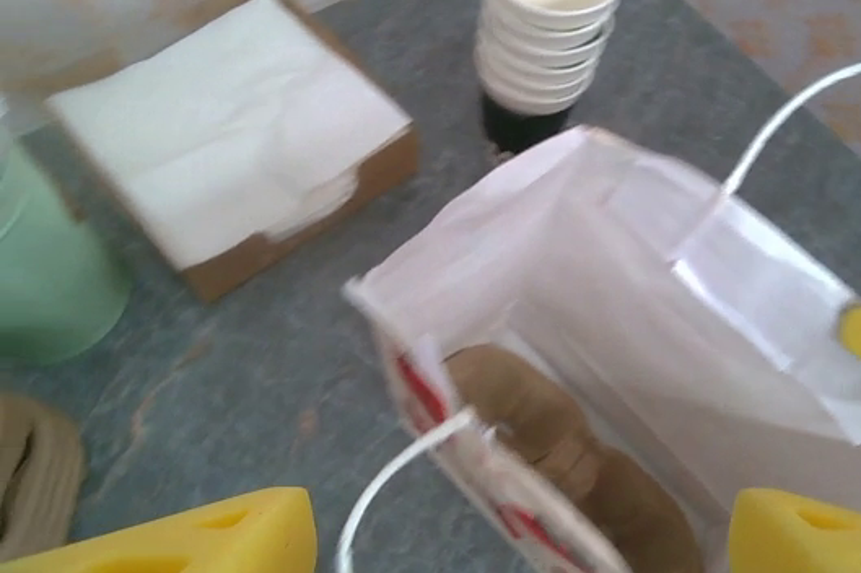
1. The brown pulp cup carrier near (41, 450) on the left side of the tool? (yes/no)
yes
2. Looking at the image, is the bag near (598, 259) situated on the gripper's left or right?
right
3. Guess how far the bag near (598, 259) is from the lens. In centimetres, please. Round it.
about 32 centimetres
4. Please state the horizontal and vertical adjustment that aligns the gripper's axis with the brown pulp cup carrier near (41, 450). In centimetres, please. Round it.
26 centimetres left, then 16 centimetres down
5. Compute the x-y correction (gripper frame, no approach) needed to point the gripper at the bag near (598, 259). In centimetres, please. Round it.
4 centimetres right, then 6 centimetres down
